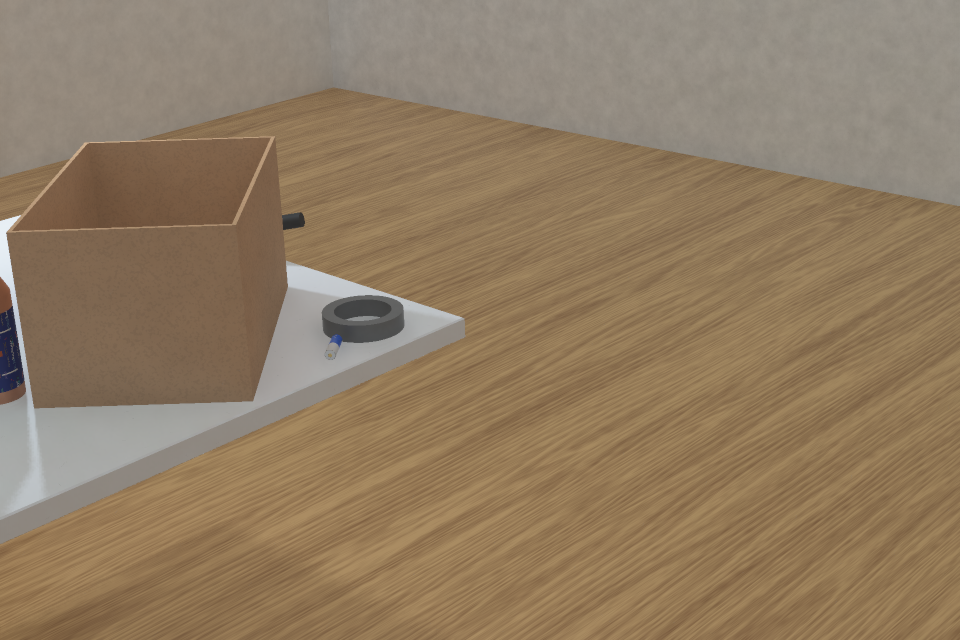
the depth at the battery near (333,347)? Approx. 1.88 meters.
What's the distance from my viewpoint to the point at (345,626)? Approx. 2.75 meters.
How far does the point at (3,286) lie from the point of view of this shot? Approx. 1.76 meters.
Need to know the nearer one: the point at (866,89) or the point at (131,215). The point at (131,215).
